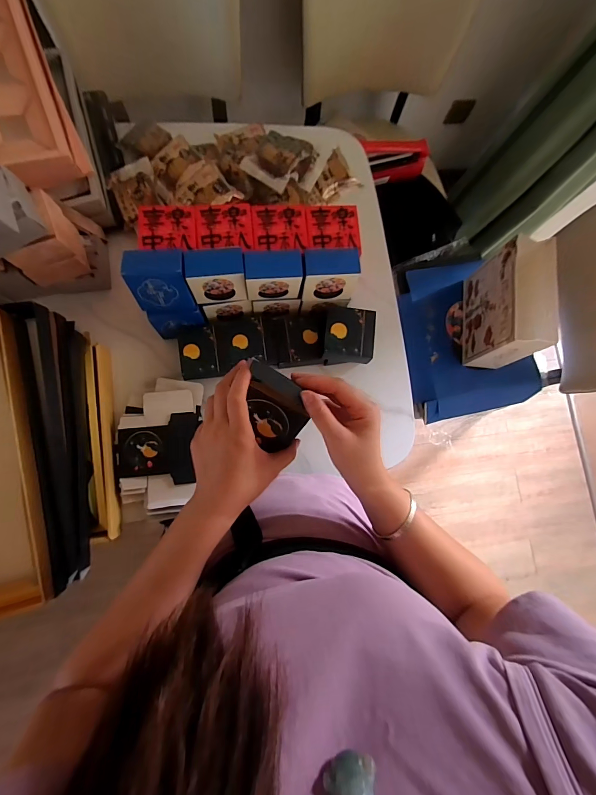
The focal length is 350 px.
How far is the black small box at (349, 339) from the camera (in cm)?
64.1
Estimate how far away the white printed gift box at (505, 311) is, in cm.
93.3
